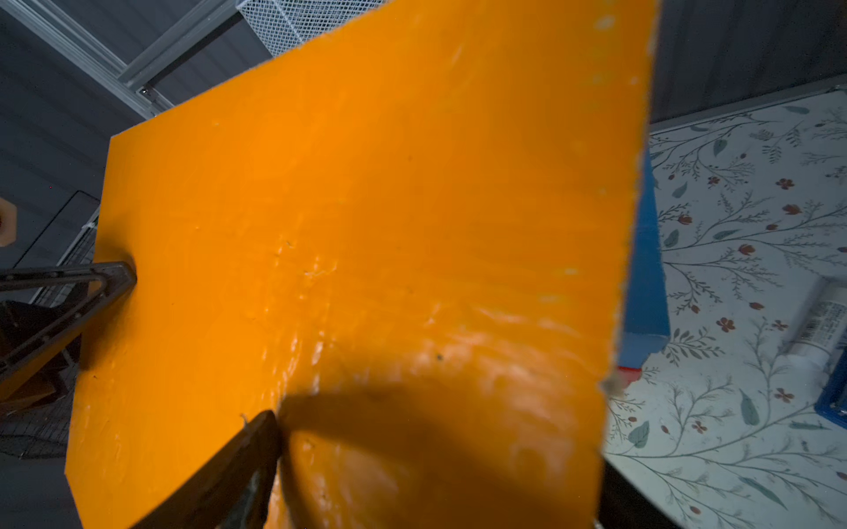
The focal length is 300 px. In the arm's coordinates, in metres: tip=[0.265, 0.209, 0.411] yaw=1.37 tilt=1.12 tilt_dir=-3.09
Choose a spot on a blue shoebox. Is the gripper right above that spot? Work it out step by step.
Blue shoebox: pixel (644, 274)
Going straight down, the gripper lands at: (412, 428)
Gap right in the image ≈ 0.119 m
Gap up in the image ≈ 0.110 m
Image right, in the arm's axes = (cos(yaw), sin(yaw)) = (cos(1.37), sin(1.37)) = (0.199, 0.980)
Image up, in the arm's axes = (-sin(yaw), cos(yaw)) = (-0.980, 0.199)
Move = gap right × image right + gap up × image up = 0.119 × (0.199, 0.980) + 0.110 × (-0.980, 0.199) = (-0.084, 0.139) m
Target = tip + move = (0.265, 0.209) + (-0.084, 0.139) = (0.181, 0.348) m
Length of the move = √((-0.084)² + 0.139²) = 0.162 m
Lined up (within 0.02 m)? 0.162 ≥ 0.02, so no
